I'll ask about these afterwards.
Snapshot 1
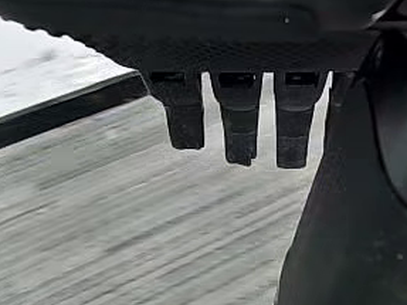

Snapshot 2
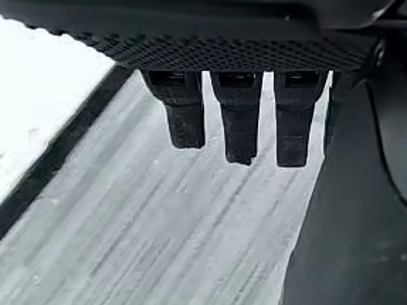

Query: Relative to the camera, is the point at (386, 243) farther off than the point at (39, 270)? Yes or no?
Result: No.
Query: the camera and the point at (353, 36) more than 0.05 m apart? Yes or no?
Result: Yes.
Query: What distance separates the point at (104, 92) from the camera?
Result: ~0.833 m.
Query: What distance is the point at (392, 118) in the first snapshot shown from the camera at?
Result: ~0.057 m.
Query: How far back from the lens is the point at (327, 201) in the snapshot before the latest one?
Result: ~0.070 m.
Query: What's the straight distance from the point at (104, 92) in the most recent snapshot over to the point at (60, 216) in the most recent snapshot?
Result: ~0.231 m.
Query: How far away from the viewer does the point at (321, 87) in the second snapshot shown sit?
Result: ~0.115 m.
